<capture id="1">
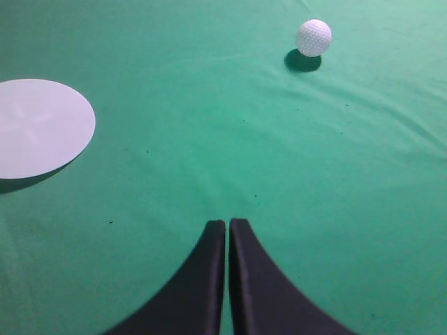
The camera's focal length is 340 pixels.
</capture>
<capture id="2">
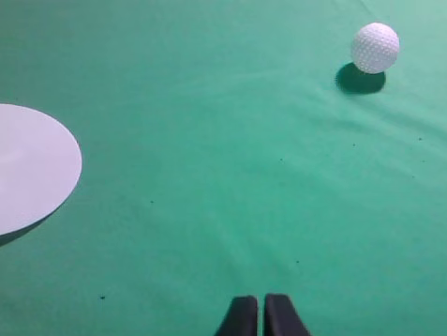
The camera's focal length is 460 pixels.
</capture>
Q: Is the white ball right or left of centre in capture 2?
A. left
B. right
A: B. right
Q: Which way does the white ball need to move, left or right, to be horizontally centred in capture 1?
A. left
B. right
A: A. left
